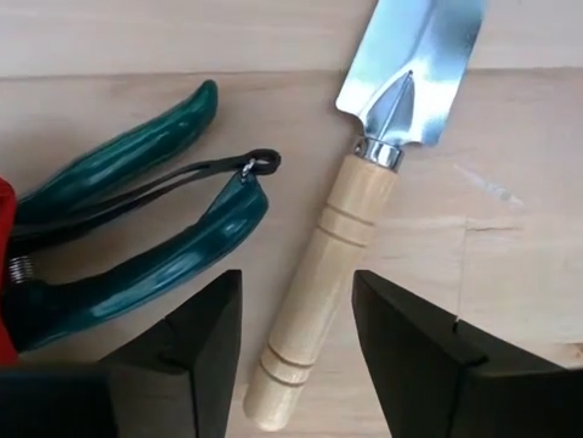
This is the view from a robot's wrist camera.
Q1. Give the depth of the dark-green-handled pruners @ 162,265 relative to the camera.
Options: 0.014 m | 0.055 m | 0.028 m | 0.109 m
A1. 0.109 m

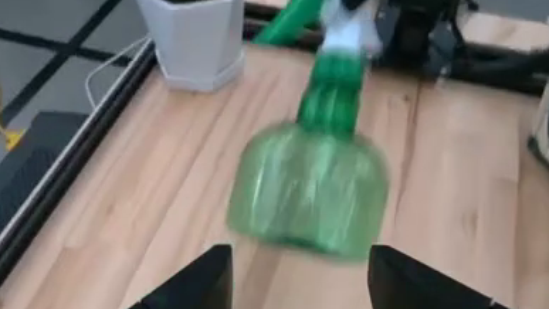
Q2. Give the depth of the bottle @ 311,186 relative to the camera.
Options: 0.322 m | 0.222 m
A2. 0.222 m

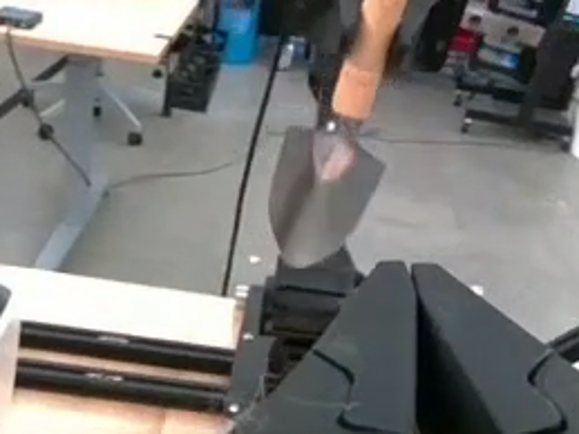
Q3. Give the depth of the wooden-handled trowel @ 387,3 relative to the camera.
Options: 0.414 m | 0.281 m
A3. 0.281 m

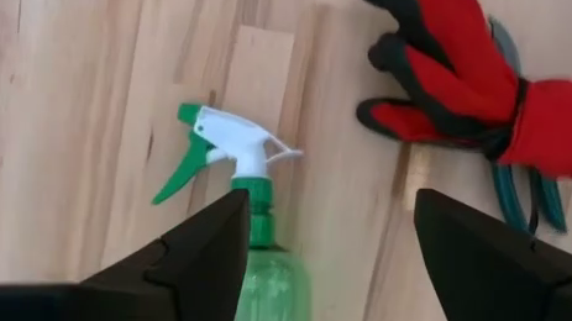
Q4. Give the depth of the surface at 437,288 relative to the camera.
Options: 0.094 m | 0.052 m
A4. 0.094 m

